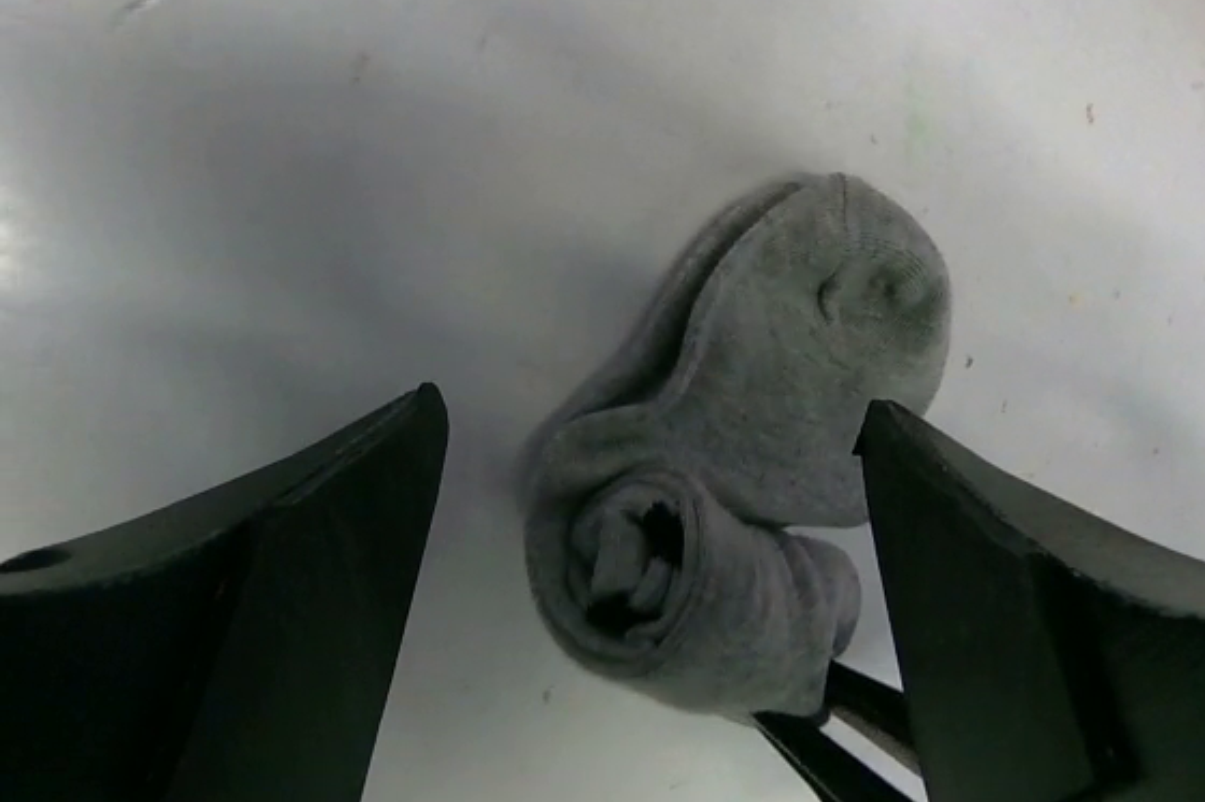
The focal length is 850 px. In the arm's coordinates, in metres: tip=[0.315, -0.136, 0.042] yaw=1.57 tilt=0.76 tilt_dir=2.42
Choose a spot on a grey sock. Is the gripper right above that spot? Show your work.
Grey sock: at (805, 310)
Going straight down, the gripper lands at: (576, 356)
Offset right in the image ≈ 0.051 m
Offset up in the image ≈ 0.005 m
Image right, in the arm's axes = (cos(yaw), sin(yaw)) = (cos(1.57), sin(1.57)) = (0.001, 1.000)
Image up, in the arm's axes = (-sin(yaw), cos(yaw)) = (-1.000, 0.001)
Move = offset right × image right + offset up × image up = 0.051 × (0.001, 1.000) + 0.005 × (-1.000, 0.001) = (-0.005, 0.051) m
New position = tip + move = (0.315, -0.136) + (-0.005, 0.051) = (0.310, -0.085) m
Distance to move = √((-0.005)² + 0.051²) = 0.051 m
Lined up (within 0.02 m)? 0.051 ≥ 0.02, so no
